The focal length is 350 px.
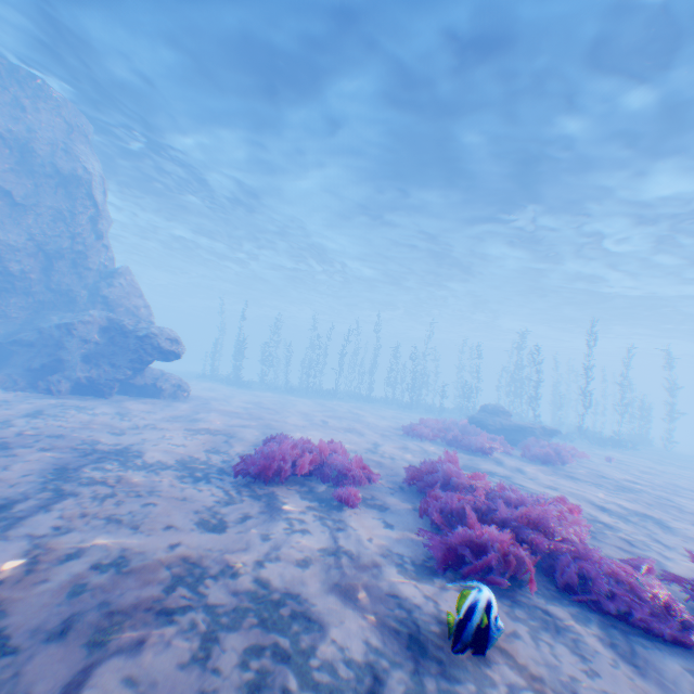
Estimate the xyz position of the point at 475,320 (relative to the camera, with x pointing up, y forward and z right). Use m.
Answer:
(3.85, 50.31, 18.63)

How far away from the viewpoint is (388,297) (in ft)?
145

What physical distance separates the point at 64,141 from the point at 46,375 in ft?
34.4

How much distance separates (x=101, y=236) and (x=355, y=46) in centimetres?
1356

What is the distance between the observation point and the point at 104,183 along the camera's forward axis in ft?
54.1

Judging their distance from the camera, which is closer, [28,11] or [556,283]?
[28,11]

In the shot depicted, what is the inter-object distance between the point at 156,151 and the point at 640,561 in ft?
79.9

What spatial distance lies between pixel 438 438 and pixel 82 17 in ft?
65.4

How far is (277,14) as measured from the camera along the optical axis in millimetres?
10664

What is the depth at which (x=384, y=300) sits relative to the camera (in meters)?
46.3

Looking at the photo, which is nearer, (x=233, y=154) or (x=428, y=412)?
(x=233, y=154)

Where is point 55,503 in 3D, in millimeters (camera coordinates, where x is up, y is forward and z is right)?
(-1954, 4328, -3632)

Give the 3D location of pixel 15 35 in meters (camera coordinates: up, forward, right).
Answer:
(11.48, 12.77, -12.19)

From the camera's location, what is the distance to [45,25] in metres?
12.2

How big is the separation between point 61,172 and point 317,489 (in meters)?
17.5

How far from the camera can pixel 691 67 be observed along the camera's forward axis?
34.4ft

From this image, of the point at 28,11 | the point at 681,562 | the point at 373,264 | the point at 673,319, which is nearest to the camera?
the point at 681,562

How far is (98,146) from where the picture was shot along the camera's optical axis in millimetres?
19344

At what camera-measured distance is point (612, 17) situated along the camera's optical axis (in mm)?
9461

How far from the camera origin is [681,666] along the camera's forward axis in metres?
2.97

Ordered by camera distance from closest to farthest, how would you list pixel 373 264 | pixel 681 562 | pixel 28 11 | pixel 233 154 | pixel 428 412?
pixel 681 562 < pixel 28 11 < pixel 233 154 < pixel 428 412 < pixel 373 264

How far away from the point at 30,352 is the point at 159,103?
1171cm

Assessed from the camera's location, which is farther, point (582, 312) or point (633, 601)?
point (582, 312)
